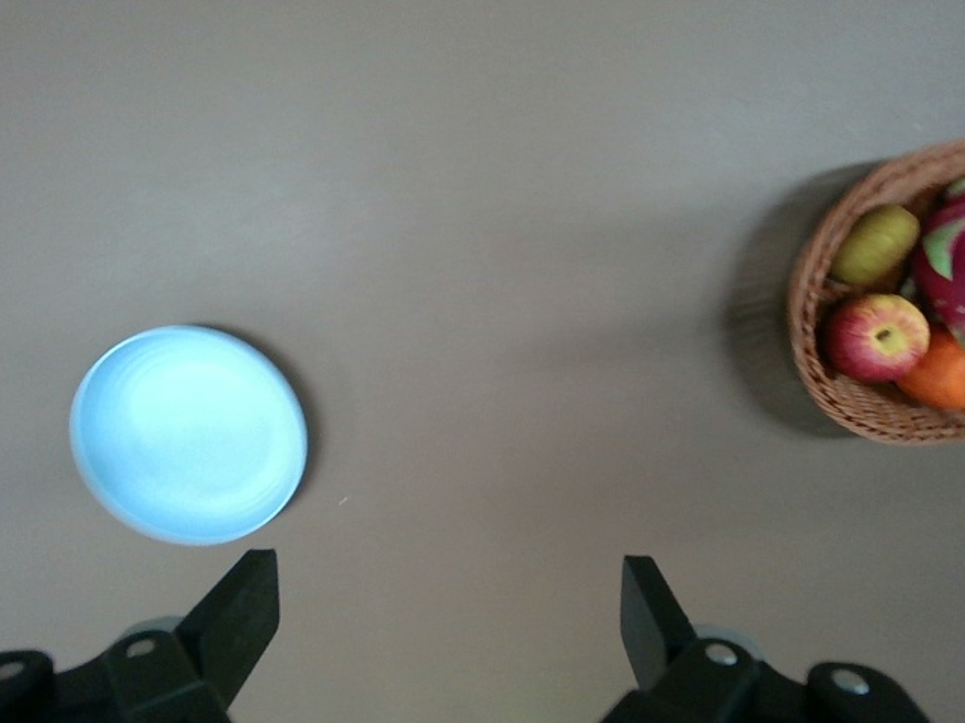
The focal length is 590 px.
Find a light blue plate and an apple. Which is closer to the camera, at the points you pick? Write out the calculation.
Light blue plate: pixel (189, 440), depth ~ 52.6 cm
Apple: pixel (876, 335), depth ~ 46.3 cm
Comparison: 46.3 < 52.6
Closer to the camera: apple
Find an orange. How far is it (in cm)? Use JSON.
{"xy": [937, 380], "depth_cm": 46.8}
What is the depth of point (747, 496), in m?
0.564
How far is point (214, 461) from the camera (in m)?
0.531
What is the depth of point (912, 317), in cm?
45.2
